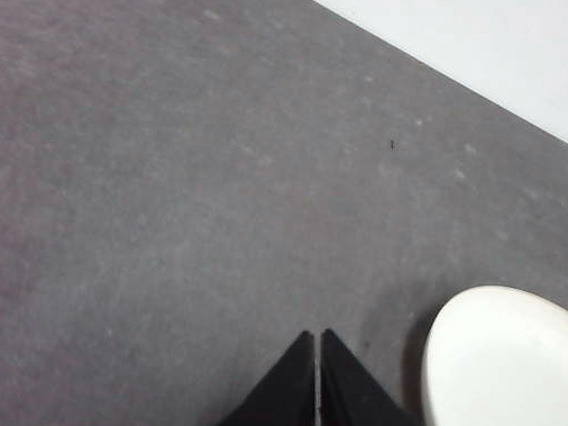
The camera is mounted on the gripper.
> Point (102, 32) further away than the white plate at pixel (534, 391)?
yes
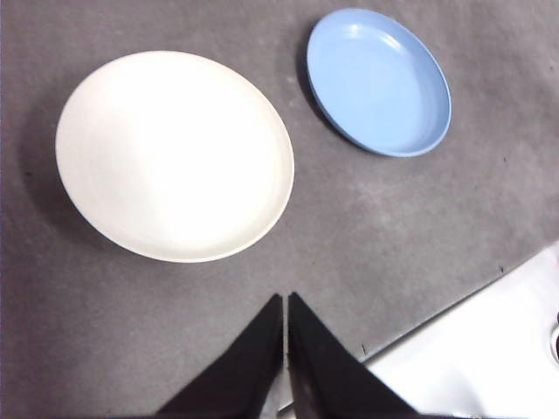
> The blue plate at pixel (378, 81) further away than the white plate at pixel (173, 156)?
yes
